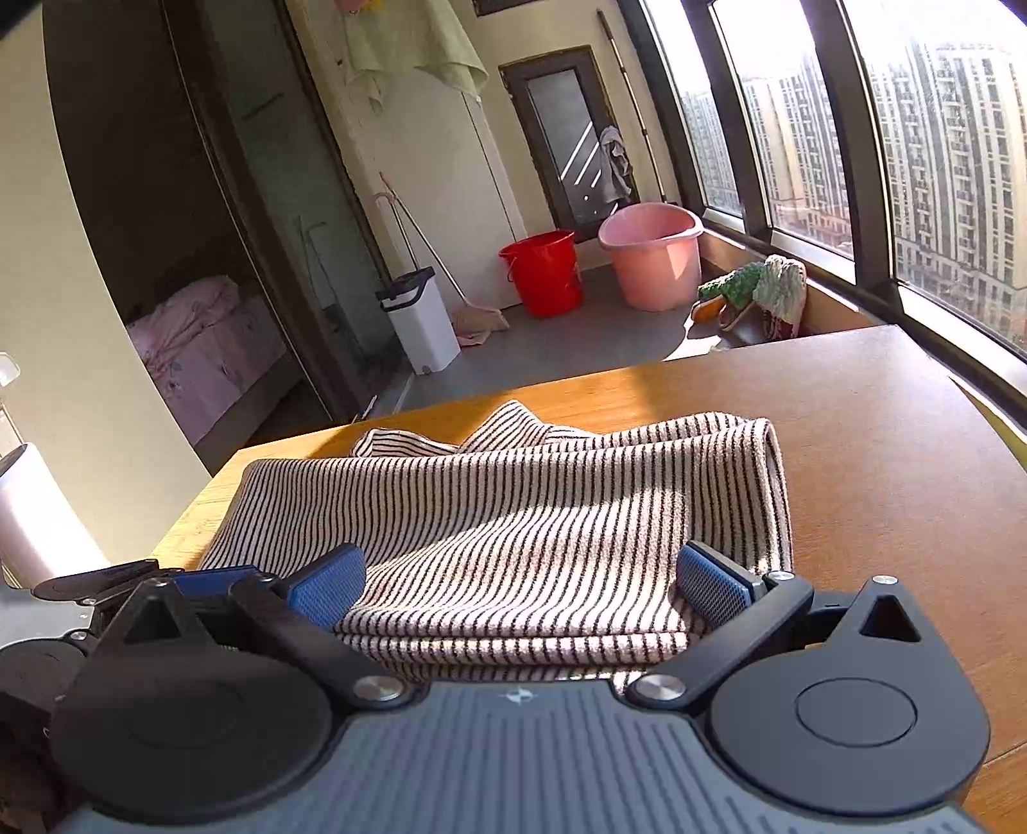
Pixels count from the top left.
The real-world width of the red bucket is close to 28 centimetres.
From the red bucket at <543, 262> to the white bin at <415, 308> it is 57 centimetres.
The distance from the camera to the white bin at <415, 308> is 175 centimetres.
